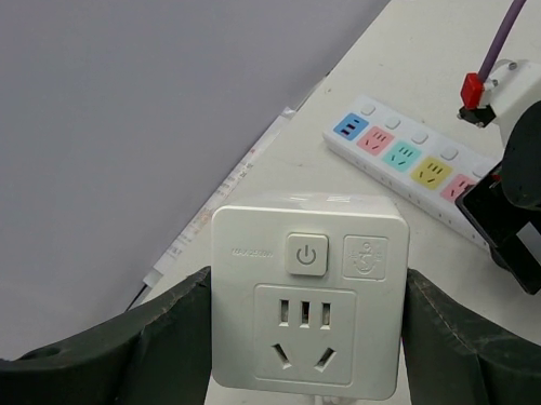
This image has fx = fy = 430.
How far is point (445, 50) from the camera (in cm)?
58.1
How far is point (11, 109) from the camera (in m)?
0.367
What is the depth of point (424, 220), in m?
0.466
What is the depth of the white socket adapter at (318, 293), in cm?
12.8
